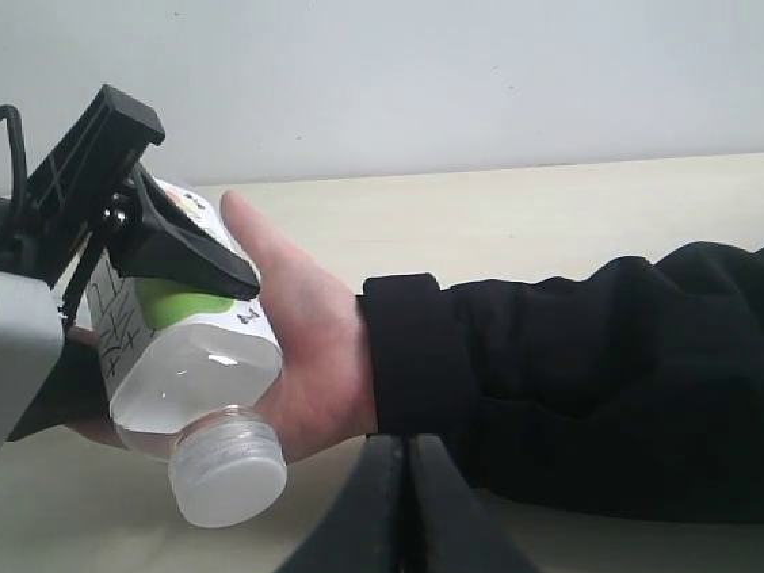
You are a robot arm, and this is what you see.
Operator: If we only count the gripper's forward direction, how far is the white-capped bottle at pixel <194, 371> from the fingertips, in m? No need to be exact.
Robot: Around 0.11m forward.
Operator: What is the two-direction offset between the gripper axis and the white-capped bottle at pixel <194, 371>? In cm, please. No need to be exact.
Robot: The gripper should go 7cm to the left and 3cm down.
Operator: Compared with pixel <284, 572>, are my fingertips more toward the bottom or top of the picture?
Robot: The fingertips are nearer the top of the picture than pixel <284, 572>.
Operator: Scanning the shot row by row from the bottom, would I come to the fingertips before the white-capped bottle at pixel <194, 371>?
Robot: Yes.
